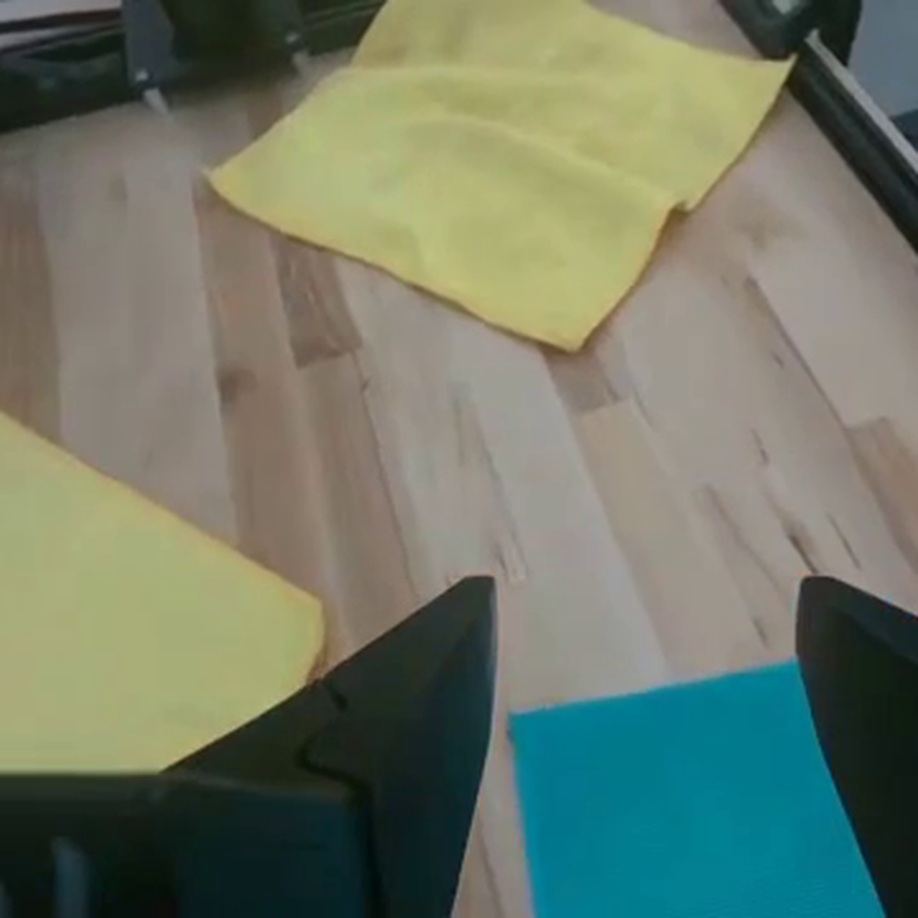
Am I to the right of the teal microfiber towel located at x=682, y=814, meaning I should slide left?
no
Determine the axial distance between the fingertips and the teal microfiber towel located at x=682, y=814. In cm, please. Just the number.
16.5
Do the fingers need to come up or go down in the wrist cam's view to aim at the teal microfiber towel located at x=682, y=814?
down
